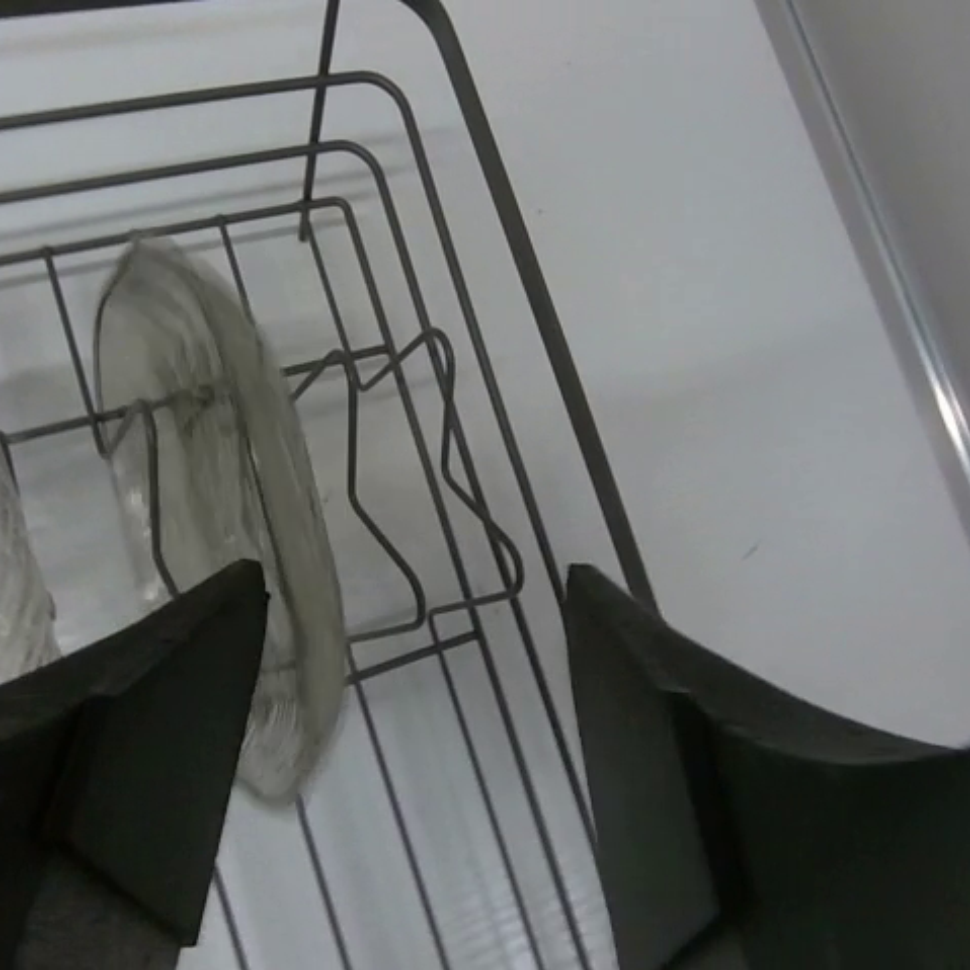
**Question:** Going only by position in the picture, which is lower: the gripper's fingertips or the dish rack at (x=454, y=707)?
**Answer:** the dish rack at (x=454, y=707)

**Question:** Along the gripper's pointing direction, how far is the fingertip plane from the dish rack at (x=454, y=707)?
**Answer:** 4.4 cm

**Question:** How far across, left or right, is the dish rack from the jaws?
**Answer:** 1.0 cm right

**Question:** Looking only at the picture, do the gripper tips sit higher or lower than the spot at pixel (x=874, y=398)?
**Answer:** lower

